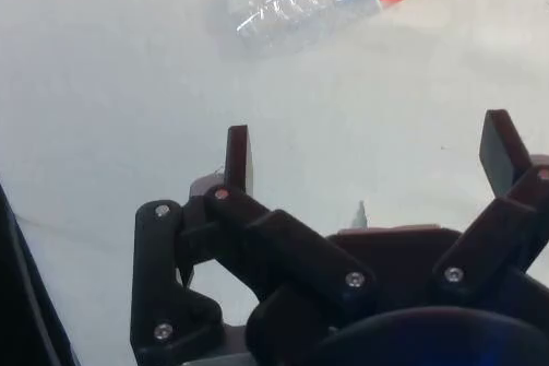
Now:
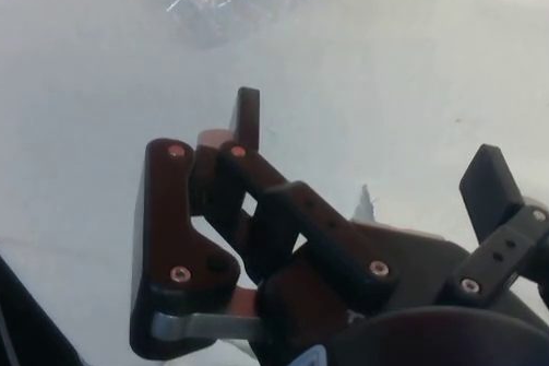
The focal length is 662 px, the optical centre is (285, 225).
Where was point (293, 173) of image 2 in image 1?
[303, 185]
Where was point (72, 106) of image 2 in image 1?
[127, 110]
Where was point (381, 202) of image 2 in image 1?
[373, 217]
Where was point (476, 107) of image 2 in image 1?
[458, 137]
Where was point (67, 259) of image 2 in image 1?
[89, 256]
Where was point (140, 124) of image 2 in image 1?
[181, 130]
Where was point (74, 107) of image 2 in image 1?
[129, 111]
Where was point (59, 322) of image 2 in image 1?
[67, 322]
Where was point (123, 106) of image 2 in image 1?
[171, 113]
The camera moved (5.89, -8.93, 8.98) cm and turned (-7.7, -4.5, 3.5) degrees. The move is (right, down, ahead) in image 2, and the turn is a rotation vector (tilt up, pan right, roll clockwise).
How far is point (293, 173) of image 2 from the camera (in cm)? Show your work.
In image 1: (303, 185)
Lens distortion: small
Corrected for the turn = (303, 185) rotated by (7.7, 4.5, -3.5) degrees = (351, 91)
Parallax in y = 91 - 173 = -82 px
Pixels from centre = 91 - 225 = -134 px
Depth = (focal length * move down - pixels from centre * move ahead) / parallax = (662 * (-8.93) - (-134) * 8.98) / (-82) = (-5911.66 - (-1203.32)) / (-82) = -4708.34 / (-82) = 57.4 cm
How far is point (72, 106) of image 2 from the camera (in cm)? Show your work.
In image 1: (127, 110)
Lens distortion: small
Corrected for the turn = (127, 110) rotated by (7.7, 4.5, -3.5) degrees = (167, 27)
Parallax in x = 167 - 72 = 95 px
Pixels from centre = 167 - 285 = -118 px
Depth = (focal length * move right - pixels from centre * move ahead) / parallax = (662 * 5.89 - (-118) * 8.98) / 95 = (3899.18 - (-1059.64)) / 95 = 4958.82 / 95 = 52.2 cm
